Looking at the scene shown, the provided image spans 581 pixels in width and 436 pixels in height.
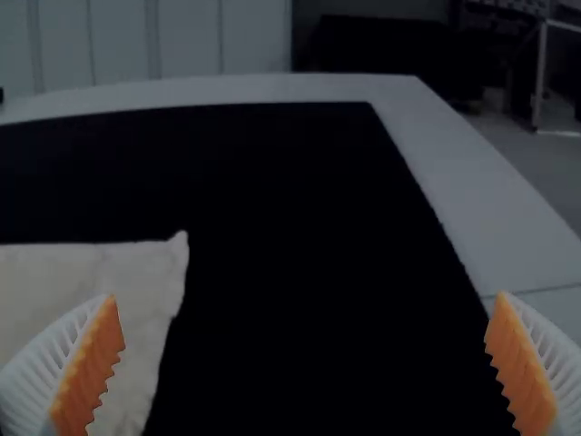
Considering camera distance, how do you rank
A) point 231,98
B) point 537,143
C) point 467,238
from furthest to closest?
1. point 537,143
2. point 231,98
3. point 467,238

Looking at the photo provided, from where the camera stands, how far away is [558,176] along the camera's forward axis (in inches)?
93.84

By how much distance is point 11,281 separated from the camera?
1.349 feet

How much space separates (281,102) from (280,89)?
4.75 inches

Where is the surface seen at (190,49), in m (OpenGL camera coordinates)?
(-0.748, 1.242, -3.244)

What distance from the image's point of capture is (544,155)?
2.630m

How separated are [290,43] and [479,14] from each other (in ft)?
4.996

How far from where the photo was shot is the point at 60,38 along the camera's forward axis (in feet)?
10.036

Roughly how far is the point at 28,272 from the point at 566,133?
11.323ft

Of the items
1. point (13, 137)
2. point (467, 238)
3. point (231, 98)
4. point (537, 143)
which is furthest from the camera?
point (537, 143)

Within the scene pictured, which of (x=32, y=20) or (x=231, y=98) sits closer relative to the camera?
(x=231, y=98)

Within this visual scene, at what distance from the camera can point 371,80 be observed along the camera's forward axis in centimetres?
104.8

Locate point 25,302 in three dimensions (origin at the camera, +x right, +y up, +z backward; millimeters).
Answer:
(-246, -68, -387)

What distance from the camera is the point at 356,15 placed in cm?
354.5

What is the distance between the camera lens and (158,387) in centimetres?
32.3

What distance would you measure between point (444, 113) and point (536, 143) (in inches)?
90.37

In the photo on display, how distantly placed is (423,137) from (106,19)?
306.3cm

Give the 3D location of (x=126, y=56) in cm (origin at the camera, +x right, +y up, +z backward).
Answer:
(-122.2, 122.2, -321.9)

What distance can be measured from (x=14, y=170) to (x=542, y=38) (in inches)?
115.33

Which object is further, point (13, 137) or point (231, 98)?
point (231, 98)

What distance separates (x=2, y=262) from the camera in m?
0.435

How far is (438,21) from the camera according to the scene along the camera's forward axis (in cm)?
359.5

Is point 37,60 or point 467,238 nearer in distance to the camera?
point 467,238
